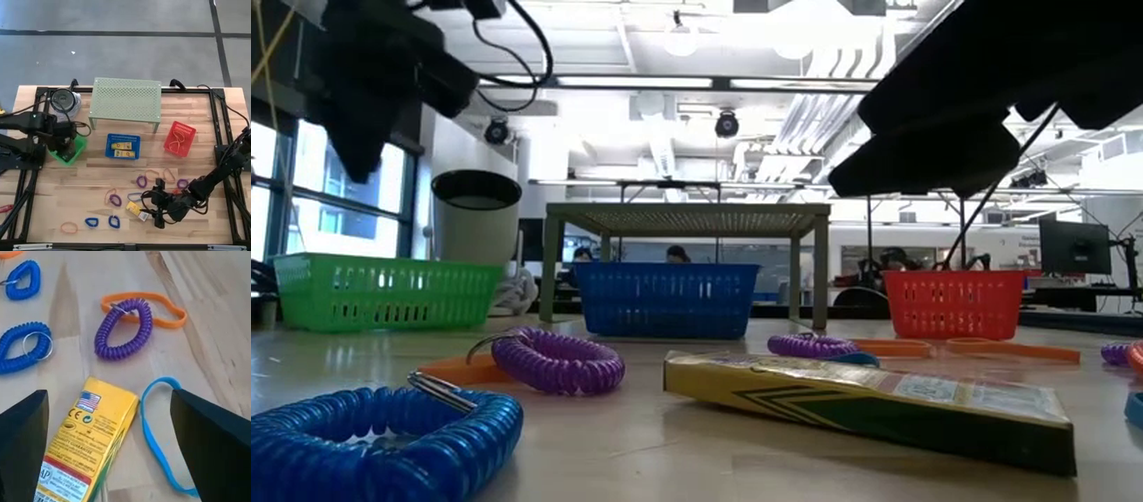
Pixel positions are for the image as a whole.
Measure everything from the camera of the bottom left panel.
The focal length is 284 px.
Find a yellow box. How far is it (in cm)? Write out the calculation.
Pixel: (87, 438)
Endpoints: (54, 436), (110, 464)
Apparent size = √((110 − 54)² + (464 − 436)²) = 63 px
Physical size ≈ 3.8 cm
Distance = focal length × physical size ÷ apparent size = 284 × 3.8 ÷ 63 = 17.1 cm
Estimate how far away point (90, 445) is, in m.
0.169
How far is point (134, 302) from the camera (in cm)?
23.9
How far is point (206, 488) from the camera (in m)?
0.082
